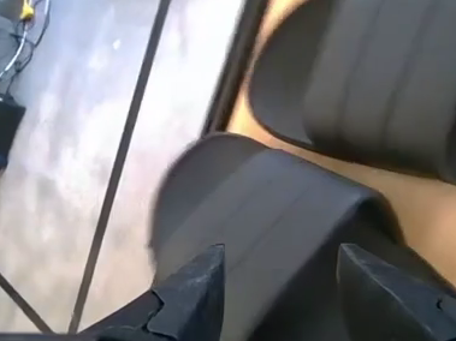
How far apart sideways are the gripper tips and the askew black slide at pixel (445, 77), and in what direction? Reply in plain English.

In the left-right direction, the askew black slide at pixel (445, 77) is displaced from the claw by 2.2 in to the right.

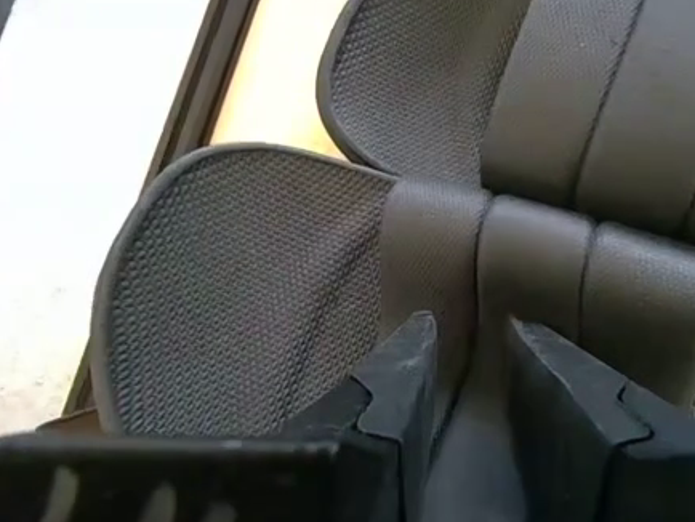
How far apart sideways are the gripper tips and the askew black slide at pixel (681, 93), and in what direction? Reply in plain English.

In the left-right direction, the askew black slide at pixel (681, 93) is displaced from the claw by 1.5 in to the right.

